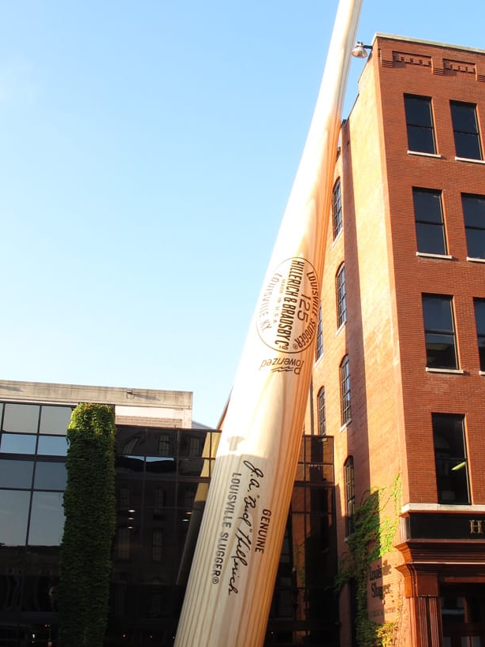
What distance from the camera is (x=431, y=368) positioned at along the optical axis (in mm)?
22043

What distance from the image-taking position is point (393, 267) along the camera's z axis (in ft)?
75.8

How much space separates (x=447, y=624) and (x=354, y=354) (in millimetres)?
9479

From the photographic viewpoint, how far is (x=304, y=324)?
74.3 feet

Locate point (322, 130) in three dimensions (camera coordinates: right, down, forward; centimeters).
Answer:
(254, -613, 2485)

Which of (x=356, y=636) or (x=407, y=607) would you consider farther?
(x=356, y=636)

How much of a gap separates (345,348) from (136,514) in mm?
9294

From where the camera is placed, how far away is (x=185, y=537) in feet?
83.8

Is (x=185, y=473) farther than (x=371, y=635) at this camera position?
Yes

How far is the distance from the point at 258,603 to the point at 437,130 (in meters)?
15.7

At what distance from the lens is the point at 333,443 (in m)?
28.3

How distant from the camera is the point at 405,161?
2460cm

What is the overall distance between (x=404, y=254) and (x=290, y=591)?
1159cm

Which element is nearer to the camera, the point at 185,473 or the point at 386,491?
the point at 386,491

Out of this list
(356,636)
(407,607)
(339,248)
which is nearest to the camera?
(407,607)

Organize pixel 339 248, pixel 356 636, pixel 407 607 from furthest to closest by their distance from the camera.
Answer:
pixel 339 248 → pixel 356 636 → pixel 407 607

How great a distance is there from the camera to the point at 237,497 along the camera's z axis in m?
20.8

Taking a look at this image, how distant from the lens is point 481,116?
26.0m

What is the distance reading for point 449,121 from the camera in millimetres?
25597

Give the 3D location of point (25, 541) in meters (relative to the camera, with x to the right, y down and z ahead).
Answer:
(-6.78, 6.83, 24.78)

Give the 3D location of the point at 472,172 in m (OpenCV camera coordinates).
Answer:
(7.44, -4.88, 25.00)

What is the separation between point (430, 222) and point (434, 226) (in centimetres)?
16

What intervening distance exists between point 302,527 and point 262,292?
8.72 meters
